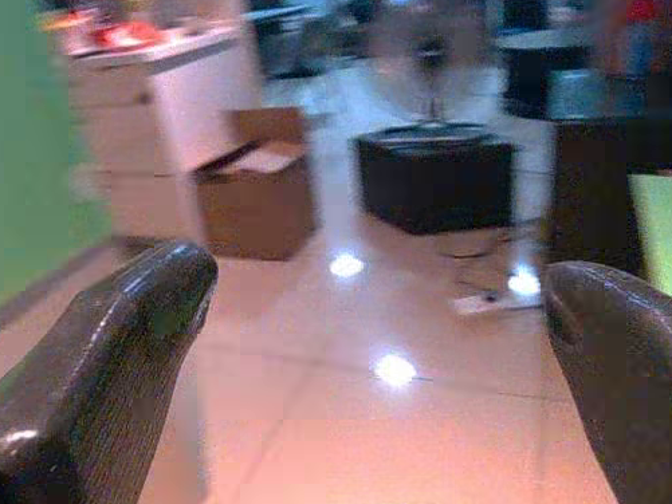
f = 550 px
For this photo, is the point at [91, 452] or the point at [156, 428] closer to the camera?
=> The point at [91, 452].
The point at [142, 357] or the point at [200, 267], which one's closer?
=> The point at [142, 357].
Give the 3D distance separating the point at [565, 319] and the point at [156, 428].
=> 2.7 in.
